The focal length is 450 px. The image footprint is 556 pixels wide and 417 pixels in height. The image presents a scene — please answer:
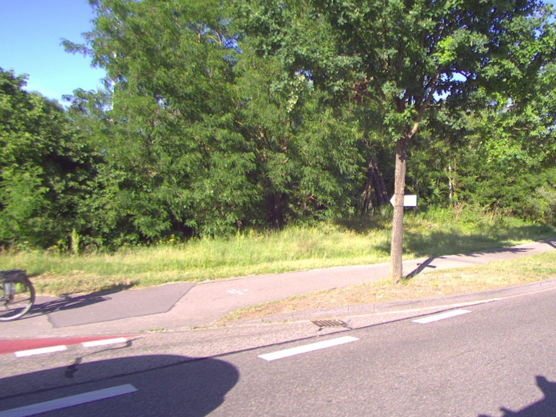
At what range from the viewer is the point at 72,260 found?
1211 centimetres

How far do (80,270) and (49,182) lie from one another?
419cm

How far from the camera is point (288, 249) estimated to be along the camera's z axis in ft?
48.7

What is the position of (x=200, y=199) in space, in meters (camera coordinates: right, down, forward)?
(-2.69, -0.32, 16.22)

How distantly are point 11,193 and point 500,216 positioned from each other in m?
29.8

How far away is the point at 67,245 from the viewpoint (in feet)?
47.2

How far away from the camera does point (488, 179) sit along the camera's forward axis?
31.0 m

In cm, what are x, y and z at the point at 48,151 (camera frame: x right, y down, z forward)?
(-708, -170, 1480)

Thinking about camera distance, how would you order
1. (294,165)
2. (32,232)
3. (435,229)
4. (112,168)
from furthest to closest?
(435,229) → (294,165) → (112,168) → (32,232)

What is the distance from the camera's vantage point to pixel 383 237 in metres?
20.3

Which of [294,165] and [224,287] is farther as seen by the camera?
[294,165]

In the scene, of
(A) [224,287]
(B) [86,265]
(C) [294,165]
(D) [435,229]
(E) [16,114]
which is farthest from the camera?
(D) [435,229]

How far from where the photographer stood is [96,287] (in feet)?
31.6

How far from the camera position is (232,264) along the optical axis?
1243cm

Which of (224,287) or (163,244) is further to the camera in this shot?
(163,244)

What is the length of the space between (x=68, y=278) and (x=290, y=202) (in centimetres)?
1190

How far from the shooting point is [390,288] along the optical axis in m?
8.56

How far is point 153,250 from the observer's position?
47.3 feet

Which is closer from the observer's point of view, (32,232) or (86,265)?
(86,265)

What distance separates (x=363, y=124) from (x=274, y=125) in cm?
517

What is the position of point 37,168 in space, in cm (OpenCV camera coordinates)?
(-723, -114, 1442)

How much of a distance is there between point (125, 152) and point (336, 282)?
910cm

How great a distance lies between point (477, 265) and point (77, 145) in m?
12.7
